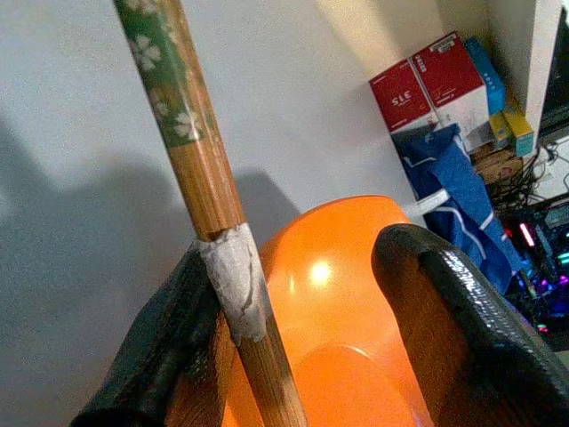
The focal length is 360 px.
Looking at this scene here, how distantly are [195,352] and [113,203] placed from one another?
9.0 centimetres

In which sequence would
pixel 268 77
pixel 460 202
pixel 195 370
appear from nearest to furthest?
pixel 195 370
pixel 268 77
pixel 460 202

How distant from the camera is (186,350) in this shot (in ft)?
0.197

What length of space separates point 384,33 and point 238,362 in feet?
2.823

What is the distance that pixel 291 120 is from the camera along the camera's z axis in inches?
12.85

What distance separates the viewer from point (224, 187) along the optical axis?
62mm

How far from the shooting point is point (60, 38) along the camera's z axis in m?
0.144

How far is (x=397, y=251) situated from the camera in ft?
0.282

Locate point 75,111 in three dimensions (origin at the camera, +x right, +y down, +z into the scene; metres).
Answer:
(-0.079, -0.036, 0.135)

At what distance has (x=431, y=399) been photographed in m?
0.075

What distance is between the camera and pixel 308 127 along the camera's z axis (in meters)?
0.359

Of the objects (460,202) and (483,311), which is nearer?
(483,311)

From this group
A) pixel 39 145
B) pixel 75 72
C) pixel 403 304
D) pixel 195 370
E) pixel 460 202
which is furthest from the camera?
pixel 460 202

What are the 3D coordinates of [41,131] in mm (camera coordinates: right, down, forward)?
(-82, -26, 121)

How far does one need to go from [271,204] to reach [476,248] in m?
0.665

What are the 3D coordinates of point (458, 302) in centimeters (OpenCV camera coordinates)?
(3.1, 1.7, 6.5)

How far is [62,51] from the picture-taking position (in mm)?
142

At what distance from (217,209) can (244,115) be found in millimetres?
204

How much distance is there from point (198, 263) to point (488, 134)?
1.110 meters

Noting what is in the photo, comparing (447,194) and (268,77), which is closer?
(268,77)

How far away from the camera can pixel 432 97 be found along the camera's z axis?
83.0cm

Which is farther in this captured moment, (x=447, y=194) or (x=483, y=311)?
(x=447, y=194)

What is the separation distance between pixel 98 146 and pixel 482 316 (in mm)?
136
